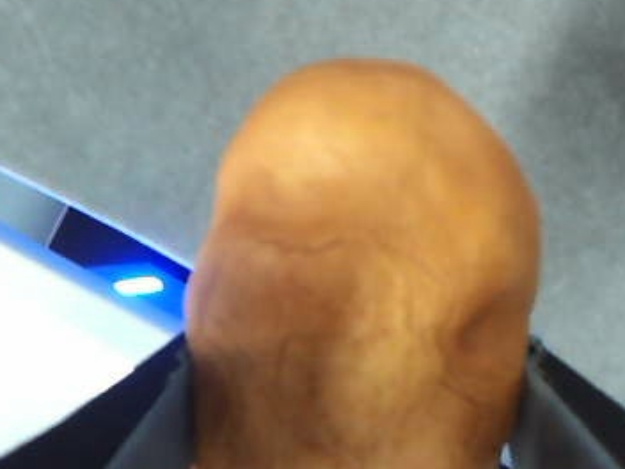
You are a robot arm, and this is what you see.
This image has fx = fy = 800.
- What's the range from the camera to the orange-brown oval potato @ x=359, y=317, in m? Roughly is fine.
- 0.10 meters
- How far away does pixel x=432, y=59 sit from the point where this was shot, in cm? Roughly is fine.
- 30 centimeters
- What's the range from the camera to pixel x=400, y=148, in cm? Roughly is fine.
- 11 centimeters
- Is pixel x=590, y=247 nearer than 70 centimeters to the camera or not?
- yes
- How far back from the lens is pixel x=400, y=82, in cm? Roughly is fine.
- 11 centimeters
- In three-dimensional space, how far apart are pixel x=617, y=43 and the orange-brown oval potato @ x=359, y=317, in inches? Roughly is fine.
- 9 inches
